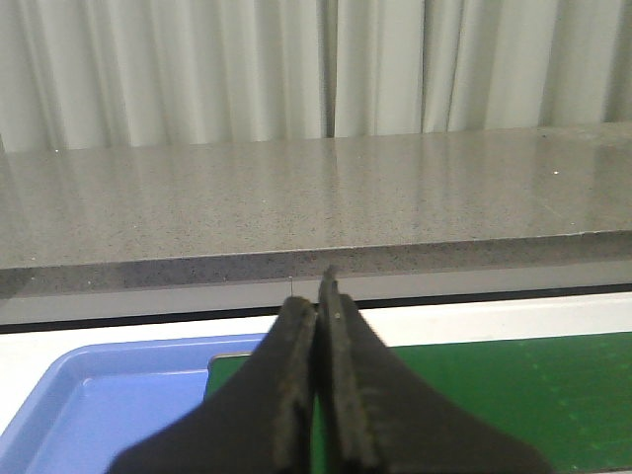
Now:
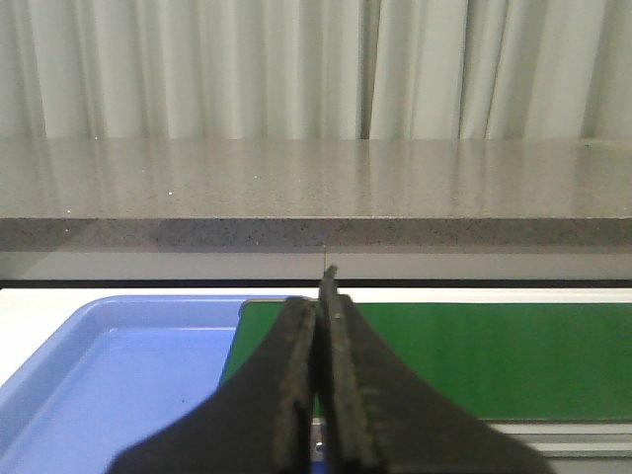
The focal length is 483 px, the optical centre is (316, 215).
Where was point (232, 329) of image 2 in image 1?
[205, 371]
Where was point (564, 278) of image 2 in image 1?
[518, 290]
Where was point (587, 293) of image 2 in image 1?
[538, 305]
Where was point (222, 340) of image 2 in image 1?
[196, 383]
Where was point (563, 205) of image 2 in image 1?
[515, 221]
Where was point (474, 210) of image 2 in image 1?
[431, 232]
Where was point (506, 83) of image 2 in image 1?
[465, 74]
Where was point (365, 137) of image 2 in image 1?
[331, 135]
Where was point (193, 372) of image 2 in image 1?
hidden
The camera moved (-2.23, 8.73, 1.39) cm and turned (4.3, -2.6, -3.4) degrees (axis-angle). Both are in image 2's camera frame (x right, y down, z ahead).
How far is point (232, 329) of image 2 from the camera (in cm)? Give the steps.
In image 1: (205, 371)
Lens distortion: small
Corrected for the turn = (205, 371) rotated by (-4.3, 2.6, 3.4) degrees = (215, 404)
Parallax in y = 404 - 329 = 75 px
Pixels from centre = 404 - 215 = 189 px
Depth = (focal length · move down - pixels from centre · move ahead) / parallax = (483 · 8.73 - 189 · 1.39) / 75 = (4216.59 - 262.71) / 75 = 3953.88 / 75 = 52.7 cm
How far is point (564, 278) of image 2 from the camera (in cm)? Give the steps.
In image 1: (518, 290)
Lens distortion: small
Corrected for the turn = (518, 290) rotated by (-4.3, 2.6, 3.4) degrees = (542, 343)
Parallax in y = 343 - 278 = 65 px
Pixels from centre = 343 - 215 = 128 px
Depth = (focal length · move down - pixels from centre · move ahead) / parallax = (483 · 8.73 - 128 · 1.39) / 65 = (4216.59 - 177.92) / 65 = 4038.67 / 65 = 62.1 cm
